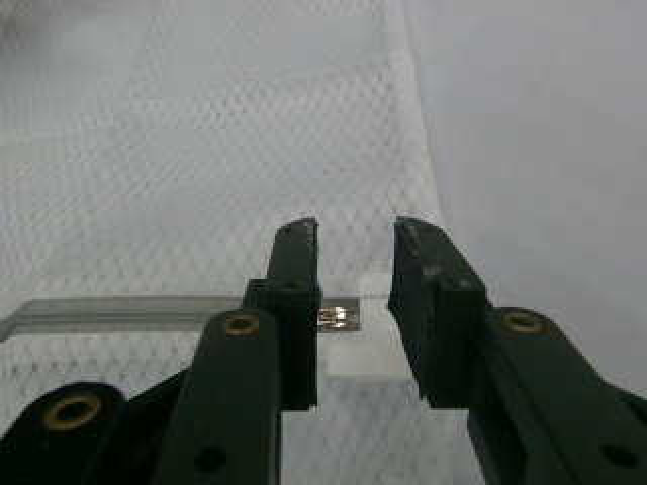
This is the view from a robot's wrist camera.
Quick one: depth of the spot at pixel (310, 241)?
It's 0.094 m away.
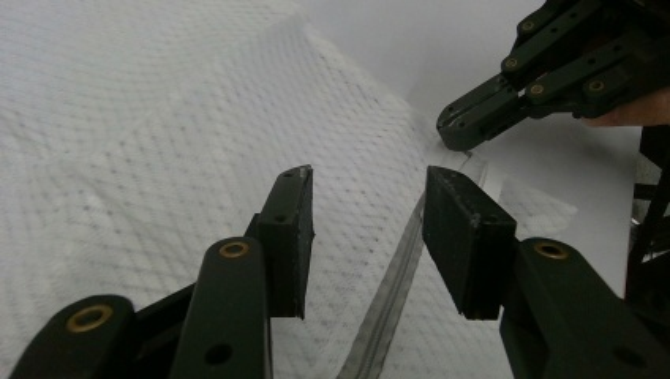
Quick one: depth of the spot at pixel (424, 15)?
It's 0.255 m away.
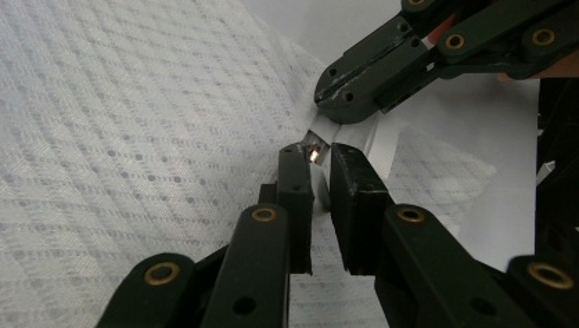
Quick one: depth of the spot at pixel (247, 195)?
It's 0.104 m away.
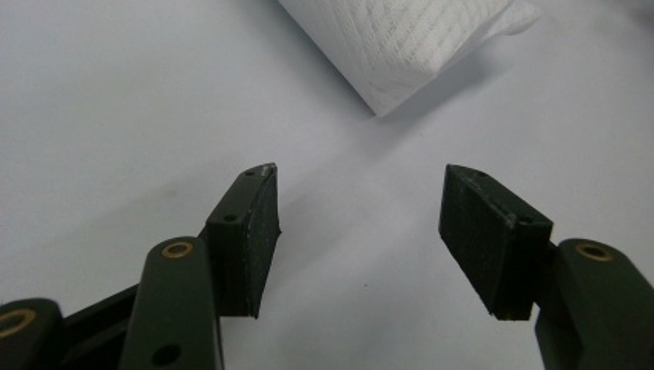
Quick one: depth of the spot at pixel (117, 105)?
It's 0.132 m away.
